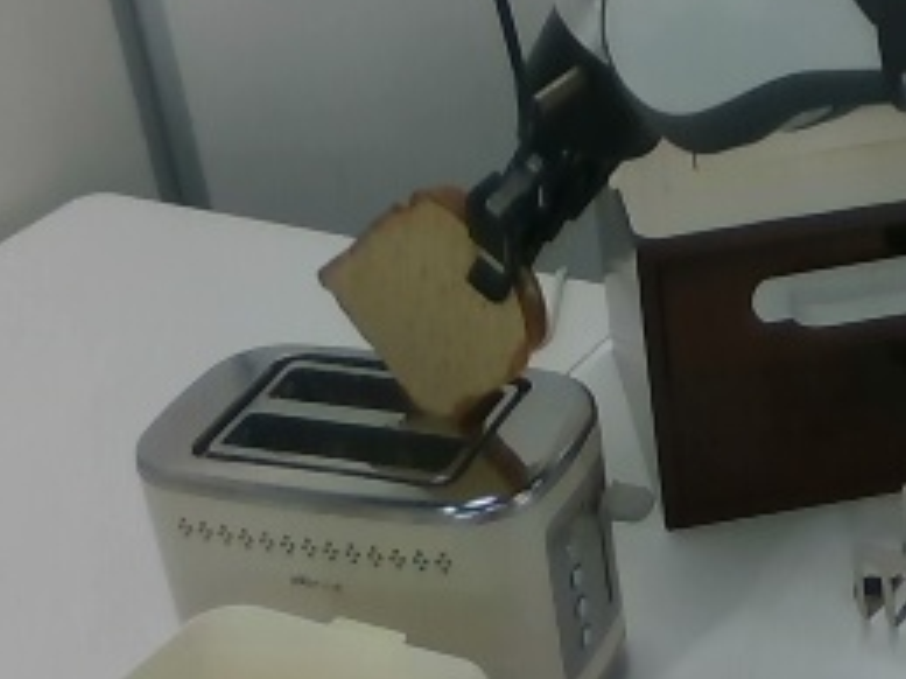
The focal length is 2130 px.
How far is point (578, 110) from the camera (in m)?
0.984
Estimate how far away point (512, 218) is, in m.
1.003
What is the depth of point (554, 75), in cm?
98.2
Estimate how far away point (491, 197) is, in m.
1.006
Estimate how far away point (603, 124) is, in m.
0.985
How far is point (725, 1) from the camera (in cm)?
78.8
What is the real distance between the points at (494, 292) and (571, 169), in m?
0.098
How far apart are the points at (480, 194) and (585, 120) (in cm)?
6.3
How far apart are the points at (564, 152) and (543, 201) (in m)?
0.038
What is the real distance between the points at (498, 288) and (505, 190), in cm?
9.8
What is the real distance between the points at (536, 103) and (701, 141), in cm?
18.6
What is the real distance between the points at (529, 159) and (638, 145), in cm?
5.2
